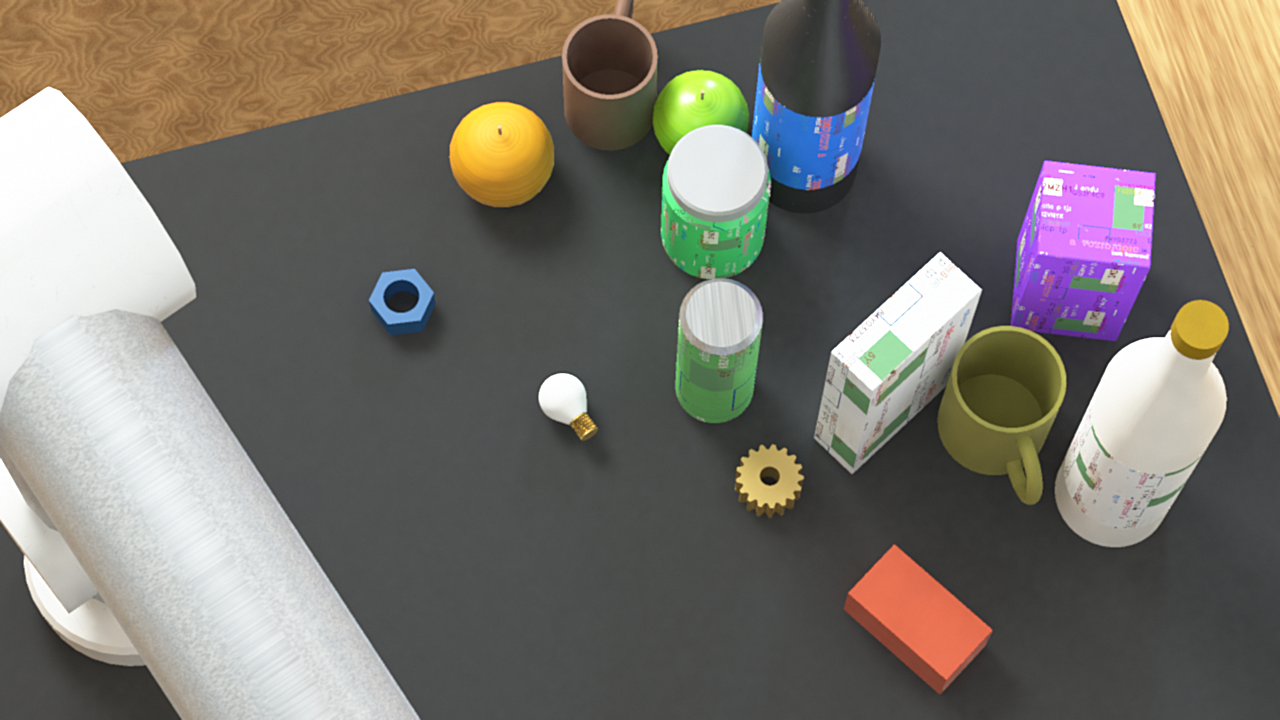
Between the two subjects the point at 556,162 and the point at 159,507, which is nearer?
the point at 159,507

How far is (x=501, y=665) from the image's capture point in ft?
5.769

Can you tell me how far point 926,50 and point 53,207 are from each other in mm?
960

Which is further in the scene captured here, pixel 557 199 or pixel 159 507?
pixel 557 199

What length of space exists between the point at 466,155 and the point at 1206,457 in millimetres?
542

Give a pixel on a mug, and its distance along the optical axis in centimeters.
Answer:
(610, 79), 191.2 centimeters

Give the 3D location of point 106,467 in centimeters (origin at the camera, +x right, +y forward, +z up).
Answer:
(-21.8, 109.8, -4.4)

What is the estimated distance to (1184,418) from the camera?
1597 mm

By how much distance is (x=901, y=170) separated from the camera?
1892mm

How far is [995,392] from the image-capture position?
5.993 feet

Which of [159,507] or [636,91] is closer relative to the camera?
[159,507]

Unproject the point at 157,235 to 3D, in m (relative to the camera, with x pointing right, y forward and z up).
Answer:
(-0.199, 1.107, 0.051)

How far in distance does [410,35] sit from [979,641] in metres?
1.020

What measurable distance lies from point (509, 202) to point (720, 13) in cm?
85.0

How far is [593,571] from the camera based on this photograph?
1.782 metres

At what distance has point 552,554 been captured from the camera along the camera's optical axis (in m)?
1.786

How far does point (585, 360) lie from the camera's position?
72.33 inches

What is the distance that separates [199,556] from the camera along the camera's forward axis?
1.100 meters
